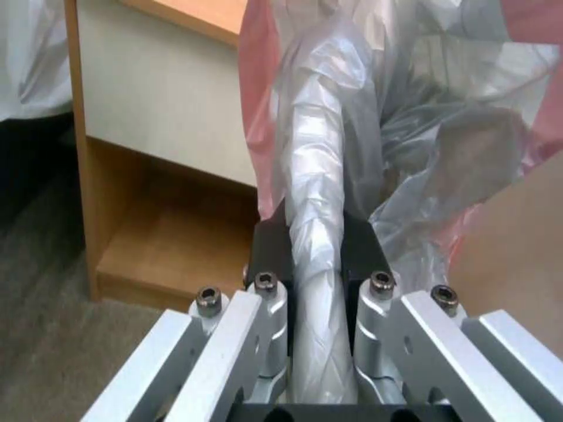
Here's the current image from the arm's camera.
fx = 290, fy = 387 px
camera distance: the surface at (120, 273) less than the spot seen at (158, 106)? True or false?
False.
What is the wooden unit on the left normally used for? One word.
Storage
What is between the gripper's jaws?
Twisted clear plastic is between the gripper's jaws.
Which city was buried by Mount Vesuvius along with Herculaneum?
Pompeii was buried along with Herculaneum in AD 79.
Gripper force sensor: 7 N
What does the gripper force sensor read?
7 N
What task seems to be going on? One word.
Grasping
